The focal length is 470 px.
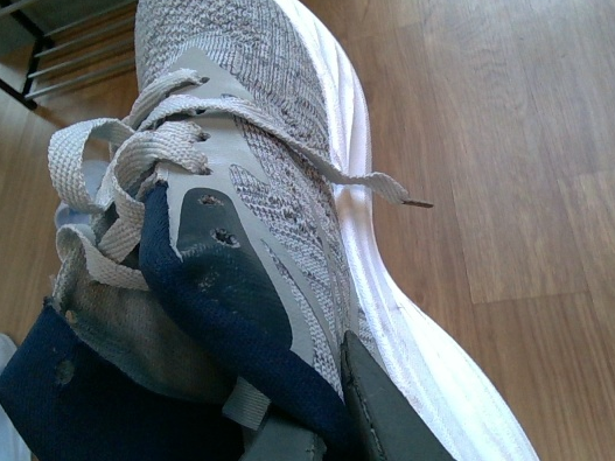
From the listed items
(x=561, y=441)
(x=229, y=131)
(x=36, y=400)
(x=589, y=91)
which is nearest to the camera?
(x=36, y=400)

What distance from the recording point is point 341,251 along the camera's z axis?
12.9 centimetres

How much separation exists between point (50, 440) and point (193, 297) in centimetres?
5.4

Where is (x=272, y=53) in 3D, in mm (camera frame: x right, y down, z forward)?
(-12, -60, 158)

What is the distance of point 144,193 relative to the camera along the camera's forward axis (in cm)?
10.1

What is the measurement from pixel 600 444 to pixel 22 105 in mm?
1205

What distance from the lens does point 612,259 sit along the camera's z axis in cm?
50.3

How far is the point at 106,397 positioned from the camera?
0.099 m

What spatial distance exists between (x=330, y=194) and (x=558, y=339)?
449mm

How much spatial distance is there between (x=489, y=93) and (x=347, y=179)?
0.554 metres

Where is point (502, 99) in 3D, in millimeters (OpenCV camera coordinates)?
(254, -171, 616)

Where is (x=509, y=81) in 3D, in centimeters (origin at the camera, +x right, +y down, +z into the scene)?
(26.6, -19.7, 62.2)

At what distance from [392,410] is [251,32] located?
135mm

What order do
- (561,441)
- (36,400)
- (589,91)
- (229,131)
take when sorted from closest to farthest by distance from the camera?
1. (36,400)
2. (229,131)
3. (561,441)
4. (589,91)

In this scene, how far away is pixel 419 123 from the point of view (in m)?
0.644

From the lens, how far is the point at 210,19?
0.535 feet

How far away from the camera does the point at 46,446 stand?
9.5 centimetres

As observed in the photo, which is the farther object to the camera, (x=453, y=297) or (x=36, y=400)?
(x=453, y=297)

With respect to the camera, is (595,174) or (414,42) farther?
(414,42)

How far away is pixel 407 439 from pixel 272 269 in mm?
37

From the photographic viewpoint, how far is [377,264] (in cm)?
15.3

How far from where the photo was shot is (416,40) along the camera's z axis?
0.703m

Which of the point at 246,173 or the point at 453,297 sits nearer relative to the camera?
the point at 246,173
